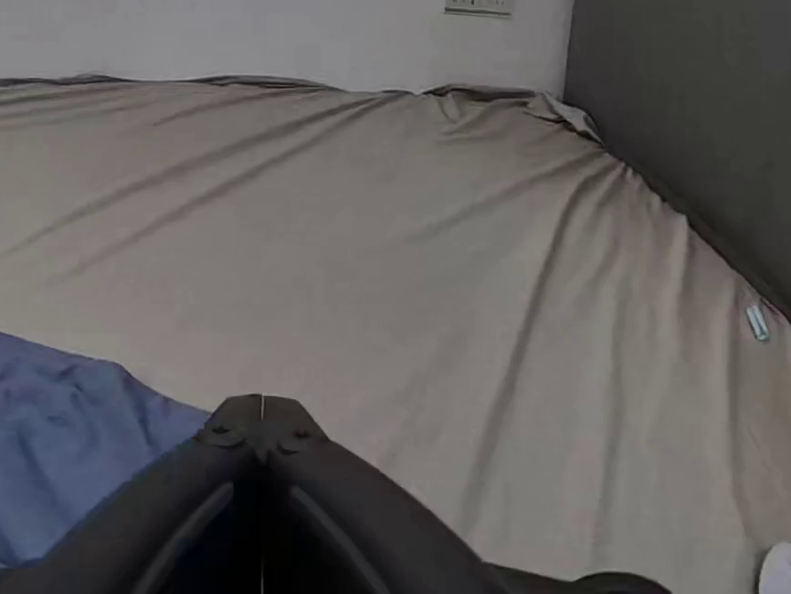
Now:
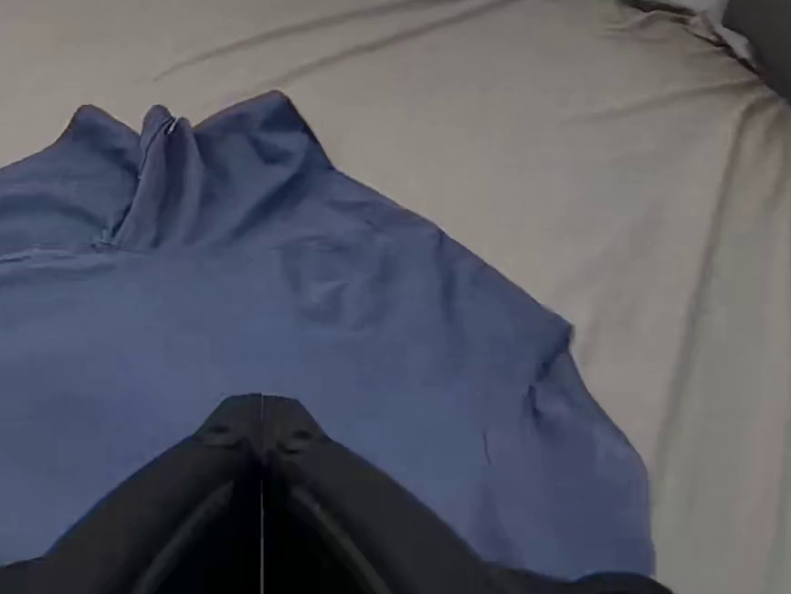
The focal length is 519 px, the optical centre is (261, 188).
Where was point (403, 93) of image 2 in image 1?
[236, 242]
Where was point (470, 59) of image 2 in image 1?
[303, 194]
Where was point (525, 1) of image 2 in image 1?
[365, 116]
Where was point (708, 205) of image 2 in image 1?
[527, 301]
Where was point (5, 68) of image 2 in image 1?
out of view
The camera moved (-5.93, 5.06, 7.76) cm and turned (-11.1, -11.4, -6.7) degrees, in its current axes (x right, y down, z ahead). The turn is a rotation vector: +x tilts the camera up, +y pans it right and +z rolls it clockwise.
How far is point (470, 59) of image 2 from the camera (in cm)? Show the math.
In image 1: (303, 194)
Lens distortion: too large to triangulate
Estimated depth ≈ 62.6 cm
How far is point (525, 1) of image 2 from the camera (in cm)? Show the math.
In image 1: (365, 116)
Lens distortion: too large to triangulate
Estimated depth ≈ 87.0 cm
